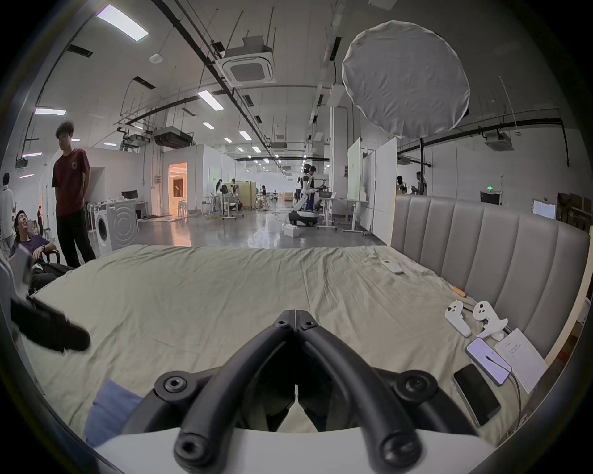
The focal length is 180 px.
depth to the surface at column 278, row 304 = 50.3 centimeters.
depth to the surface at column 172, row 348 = 27.9 centimeters.
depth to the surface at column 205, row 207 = 630.0 centimeters.
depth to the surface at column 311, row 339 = 7.7 centimeters.
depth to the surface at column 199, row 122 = 571.9 centimeters.
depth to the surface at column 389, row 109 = 85.6 centimeters.
